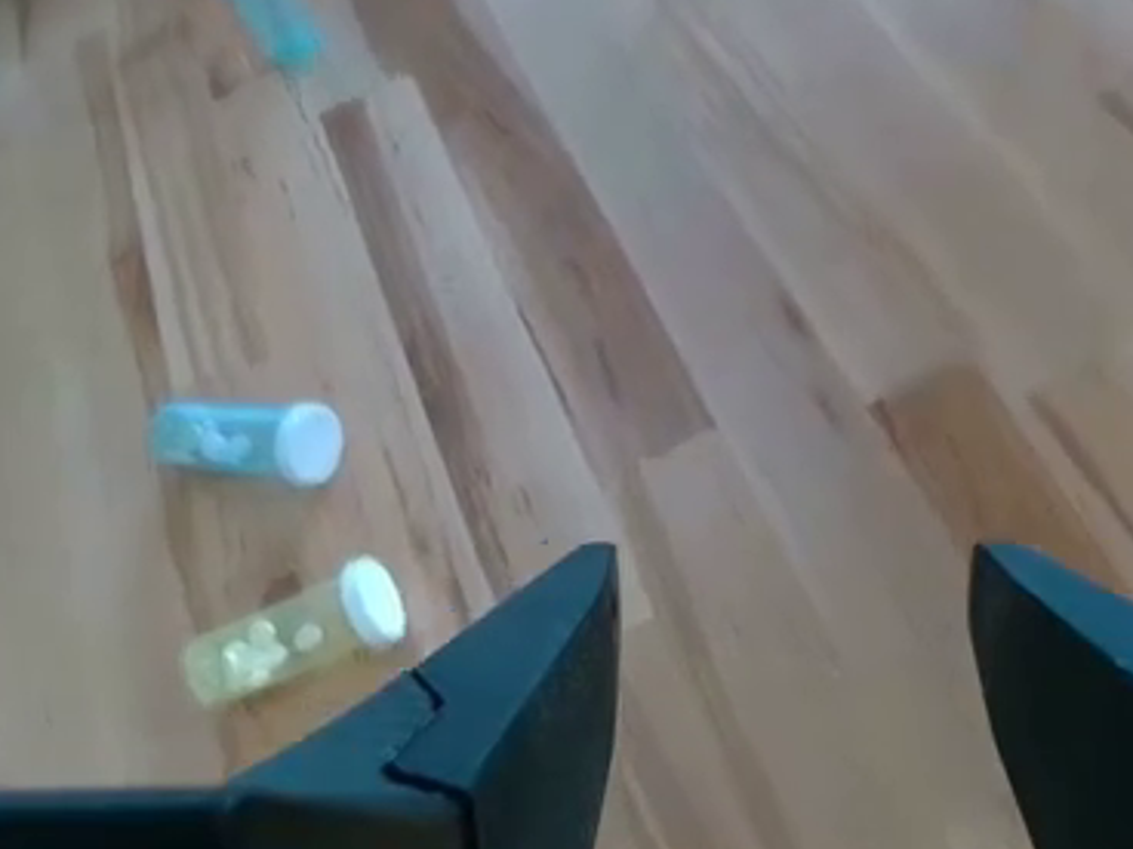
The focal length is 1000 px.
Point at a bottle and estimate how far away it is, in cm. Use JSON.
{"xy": [337, 619], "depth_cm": 30.5}
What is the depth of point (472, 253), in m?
0.382
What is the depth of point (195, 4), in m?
0.495
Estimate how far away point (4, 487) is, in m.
0.369
